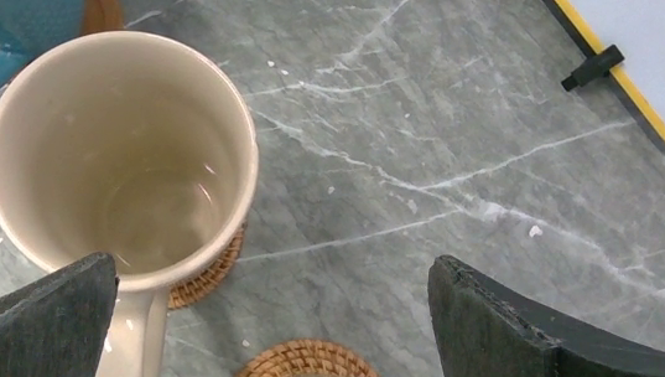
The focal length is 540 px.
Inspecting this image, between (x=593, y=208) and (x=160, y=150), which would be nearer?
(x=160, y=150)

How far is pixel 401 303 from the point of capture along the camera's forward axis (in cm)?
33.8

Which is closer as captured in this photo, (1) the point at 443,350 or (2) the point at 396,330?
(1) the point at 443,350

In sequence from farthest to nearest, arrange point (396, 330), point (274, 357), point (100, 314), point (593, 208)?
1. point (593, 208)
2. point (396, 330)
3. point (274, 357)
4. point (100, 314)

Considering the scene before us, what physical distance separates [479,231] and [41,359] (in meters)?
0.301

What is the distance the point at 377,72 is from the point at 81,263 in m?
0.278

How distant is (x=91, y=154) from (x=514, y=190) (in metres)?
0.270

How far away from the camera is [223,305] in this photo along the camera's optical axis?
313mm

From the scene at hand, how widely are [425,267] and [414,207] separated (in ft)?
0.128

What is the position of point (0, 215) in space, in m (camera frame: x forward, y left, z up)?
(0.165, 0.107, -0.009)

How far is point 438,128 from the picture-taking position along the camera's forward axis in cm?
37.3

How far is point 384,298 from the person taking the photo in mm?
336

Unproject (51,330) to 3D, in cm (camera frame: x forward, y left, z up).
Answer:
(10.6, 5.8, -2.9)

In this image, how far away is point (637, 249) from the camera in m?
0.383

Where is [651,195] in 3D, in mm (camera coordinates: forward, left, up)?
(396, -225, -5)

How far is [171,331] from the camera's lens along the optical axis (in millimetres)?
304

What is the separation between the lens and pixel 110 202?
0.966 ft

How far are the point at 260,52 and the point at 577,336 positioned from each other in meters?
0.305

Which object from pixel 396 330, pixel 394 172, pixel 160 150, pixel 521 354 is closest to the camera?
pixel 521 354

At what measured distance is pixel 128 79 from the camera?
208 millimetres

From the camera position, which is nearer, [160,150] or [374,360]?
[160,150]

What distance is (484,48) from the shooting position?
396mm

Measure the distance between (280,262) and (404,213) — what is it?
0.087m
